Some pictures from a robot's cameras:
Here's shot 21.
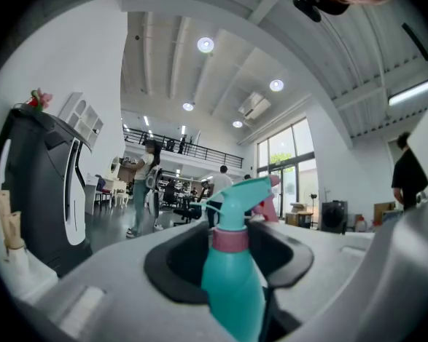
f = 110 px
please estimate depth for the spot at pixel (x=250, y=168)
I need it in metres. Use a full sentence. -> The distance from the camera to the spot at pixel (x=250, y=168) is 6.02 meters.
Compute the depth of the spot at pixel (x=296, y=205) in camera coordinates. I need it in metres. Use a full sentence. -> The range from the camera to the spot at pixel (x=296, y=205) is 3.03 meters.
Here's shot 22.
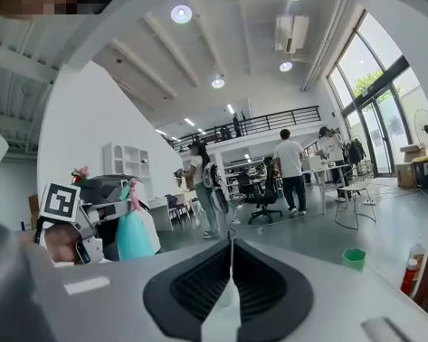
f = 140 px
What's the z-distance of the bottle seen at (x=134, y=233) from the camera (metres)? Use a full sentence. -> Judging by eye, the bottle seen at (x=134, y=233) is 0.25 meters from the camera.
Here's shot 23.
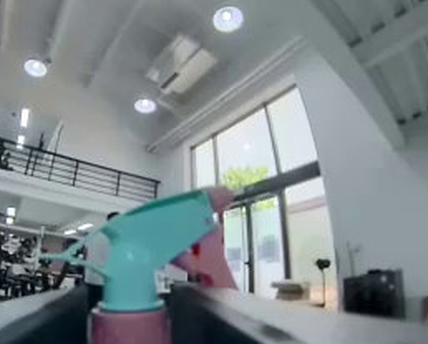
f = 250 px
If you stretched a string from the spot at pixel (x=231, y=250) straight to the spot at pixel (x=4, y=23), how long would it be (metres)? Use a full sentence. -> The distance from the spot at pixel (x=231, y=250) to the spot at pixel (x=4, y=23) is 7.03 meters.
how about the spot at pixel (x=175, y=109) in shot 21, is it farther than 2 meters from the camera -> Yes
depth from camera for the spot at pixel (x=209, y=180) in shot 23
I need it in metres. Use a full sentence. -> Looking through the camera, the spot at pixel (x=209, y=180) in shot 23 is about 6.18 meters away.
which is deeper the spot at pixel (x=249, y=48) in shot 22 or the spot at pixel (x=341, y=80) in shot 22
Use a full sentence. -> Seen from the camera, of the spot at pixel (x=249, y=48) in shot 22 and the spot at pixel (x=341, y=80) in shot 22 the further one is the spot at pixel (x=249, y=48) in shot 22.
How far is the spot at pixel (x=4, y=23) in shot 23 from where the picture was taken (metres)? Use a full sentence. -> The z-distance from the camera to the spot at pixel (x=4, y=23) in shot 23 is 3.62 meters.
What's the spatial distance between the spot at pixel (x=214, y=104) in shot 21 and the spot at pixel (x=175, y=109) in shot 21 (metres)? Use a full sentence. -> The Euclidean distance from the spot at pixel (x=214, y=104) in shot 21 to the spot at pixel (x=175, y=109) in shot 21 measures 2.24 meters.
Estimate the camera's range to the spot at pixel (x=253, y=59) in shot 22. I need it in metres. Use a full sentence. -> The spot at pixel (x=253, y=59) in shot 22 is at a depth of 4.56 meters.
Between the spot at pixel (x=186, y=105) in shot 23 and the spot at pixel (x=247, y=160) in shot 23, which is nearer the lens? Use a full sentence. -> When the spot at pixel (x=247, y=160) in shot 23 and the spot at pixel (x=186, y=105) in shot 23 are compared by distance to the camera, the closer is the spot at pixel (x=247, y=160) in shot 23.
